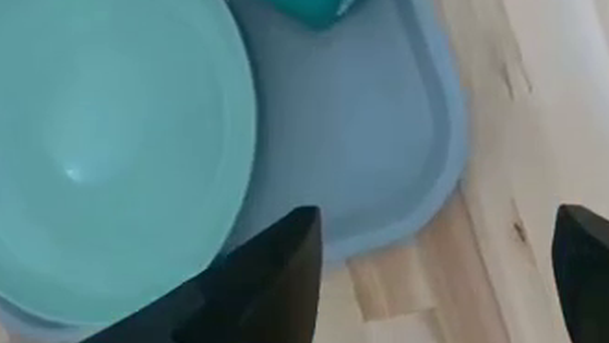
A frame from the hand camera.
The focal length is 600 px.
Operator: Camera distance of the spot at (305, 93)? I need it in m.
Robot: Approximately 0.354 meters.
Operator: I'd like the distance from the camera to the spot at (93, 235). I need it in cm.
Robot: Close to 41.6 centimeters.
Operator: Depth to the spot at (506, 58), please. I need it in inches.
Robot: Close to 12.2 inches.
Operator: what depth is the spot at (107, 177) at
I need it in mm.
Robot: Roughly 410 millimeters.
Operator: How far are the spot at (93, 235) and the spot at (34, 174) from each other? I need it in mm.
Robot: About 61 millimeters apart.
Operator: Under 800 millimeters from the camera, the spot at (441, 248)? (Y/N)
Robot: Y
